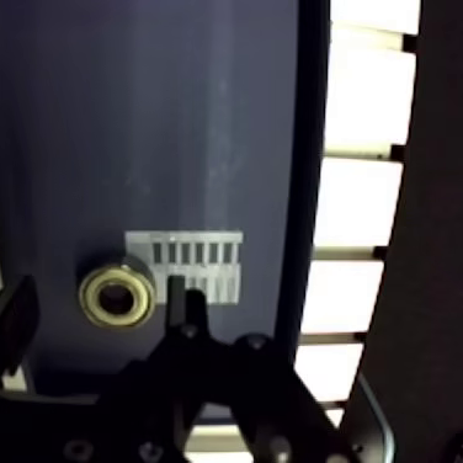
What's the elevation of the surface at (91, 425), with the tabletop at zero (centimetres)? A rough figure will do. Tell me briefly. Its height is 12 cm.
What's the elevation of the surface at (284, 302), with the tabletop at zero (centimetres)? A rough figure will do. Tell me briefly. Its height is 0 cm.
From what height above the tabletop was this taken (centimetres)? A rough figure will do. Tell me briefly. The camera is at 18 cm.
